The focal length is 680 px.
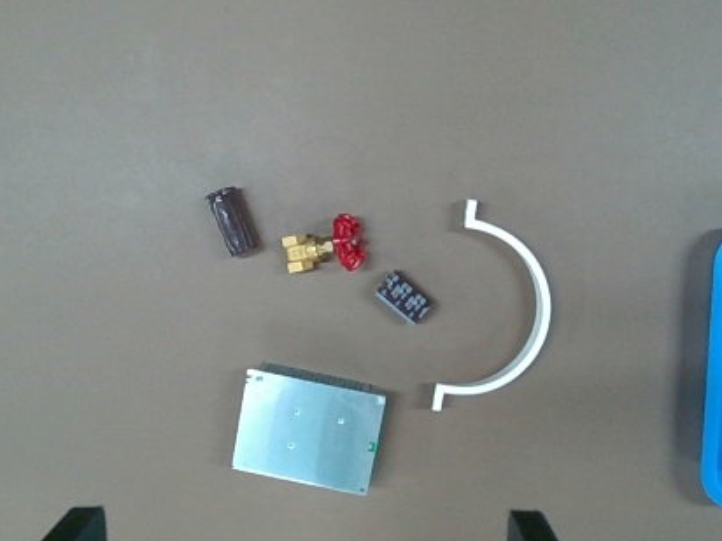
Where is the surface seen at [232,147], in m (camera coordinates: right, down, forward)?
(-0.122, -0.116, 0.644)

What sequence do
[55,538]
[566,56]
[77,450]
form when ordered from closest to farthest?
[55,538]
[566,56]
[77,450]

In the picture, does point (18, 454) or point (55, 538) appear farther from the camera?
point (18, 454)

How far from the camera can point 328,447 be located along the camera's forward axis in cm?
62.4

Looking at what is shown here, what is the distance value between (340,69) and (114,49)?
215mm

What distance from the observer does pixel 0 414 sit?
0.676 meters

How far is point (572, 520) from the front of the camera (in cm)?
65.8

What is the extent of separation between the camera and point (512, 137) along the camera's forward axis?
631 mm

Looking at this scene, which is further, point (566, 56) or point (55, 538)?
point (566, 56)

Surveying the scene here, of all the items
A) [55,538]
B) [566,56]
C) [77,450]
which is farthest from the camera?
[77,450]

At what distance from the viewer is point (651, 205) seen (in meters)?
0.630

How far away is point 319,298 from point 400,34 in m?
0.256

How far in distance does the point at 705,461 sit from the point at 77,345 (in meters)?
0.610

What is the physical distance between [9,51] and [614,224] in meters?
0.595

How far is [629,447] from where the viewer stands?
25.56 inches

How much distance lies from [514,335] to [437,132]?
20.4 centimetres

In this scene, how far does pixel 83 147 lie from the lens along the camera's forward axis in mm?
650

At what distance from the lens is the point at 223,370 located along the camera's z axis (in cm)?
66.2

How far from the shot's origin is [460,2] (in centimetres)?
62.4

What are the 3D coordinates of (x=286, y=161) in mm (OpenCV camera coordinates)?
(-70, -102, 642)

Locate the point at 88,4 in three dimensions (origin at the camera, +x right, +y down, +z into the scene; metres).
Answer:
(-0.257, -0.251, 0.639)

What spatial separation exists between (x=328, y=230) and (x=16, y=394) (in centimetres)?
35.8

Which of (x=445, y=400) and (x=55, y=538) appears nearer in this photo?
(x=55, y=538)
